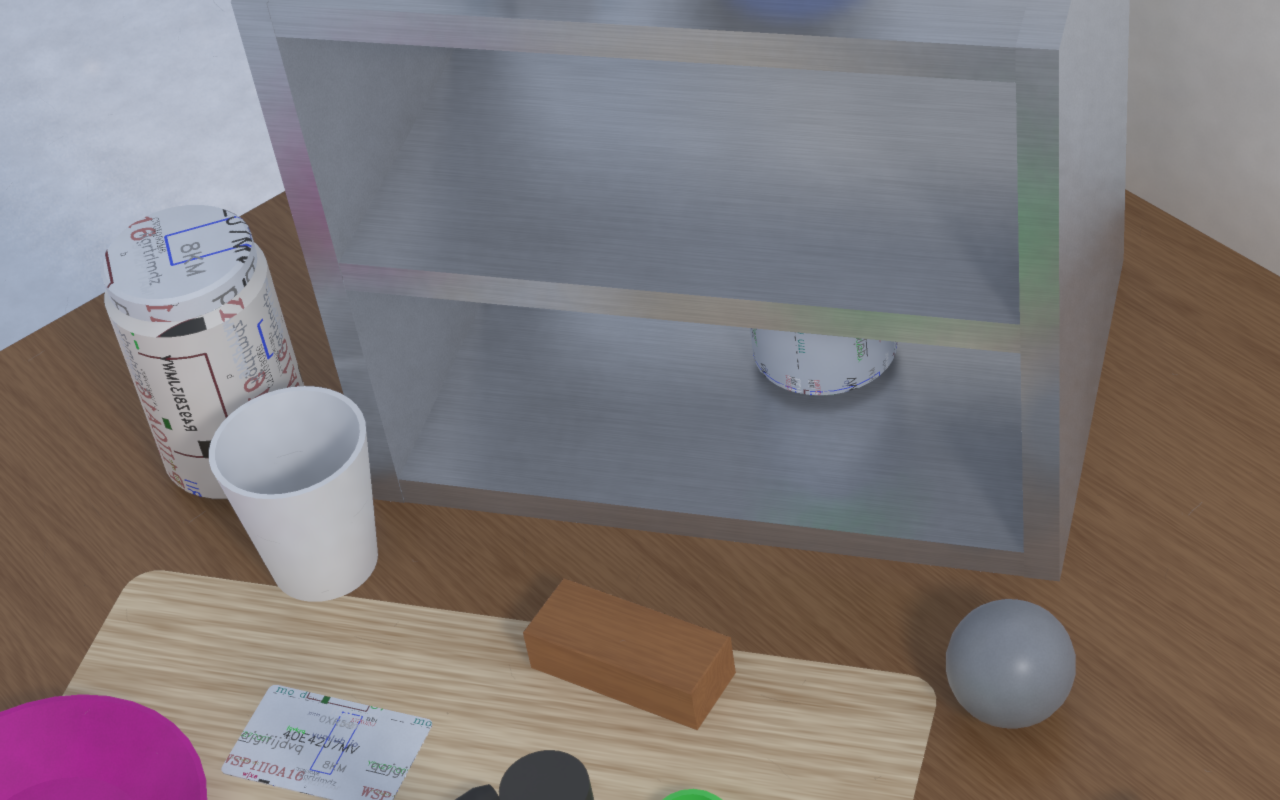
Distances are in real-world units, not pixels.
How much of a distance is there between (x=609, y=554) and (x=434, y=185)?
7.83 inches

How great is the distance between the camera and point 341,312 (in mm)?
1115

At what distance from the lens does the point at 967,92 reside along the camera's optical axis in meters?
1.128

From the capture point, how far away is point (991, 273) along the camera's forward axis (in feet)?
3.386

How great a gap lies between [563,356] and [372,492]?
0.125m

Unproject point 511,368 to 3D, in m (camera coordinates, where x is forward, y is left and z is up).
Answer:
(1.241, 0.067, 0.017)

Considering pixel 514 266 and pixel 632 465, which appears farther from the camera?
pixel 632 465

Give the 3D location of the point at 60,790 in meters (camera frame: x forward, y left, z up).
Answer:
(1.088, 0.267, -0.180)

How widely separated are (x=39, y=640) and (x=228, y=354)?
170mm

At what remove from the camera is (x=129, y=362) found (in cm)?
116.8

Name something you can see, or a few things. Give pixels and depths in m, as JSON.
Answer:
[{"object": "jar", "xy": [195, 329], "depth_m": 1.135}, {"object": "block", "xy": [630, 653], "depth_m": 1.075}]

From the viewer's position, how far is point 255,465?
3.795ft

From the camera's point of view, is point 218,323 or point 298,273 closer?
point 218,323

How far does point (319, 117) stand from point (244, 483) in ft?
0.648

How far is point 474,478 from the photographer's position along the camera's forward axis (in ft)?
3.887

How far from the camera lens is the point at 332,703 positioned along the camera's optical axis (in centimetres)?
111.0

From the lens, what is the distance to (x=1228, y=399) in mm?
1183

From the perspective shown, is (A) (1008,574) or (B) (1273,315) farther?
(B) (1273,315)
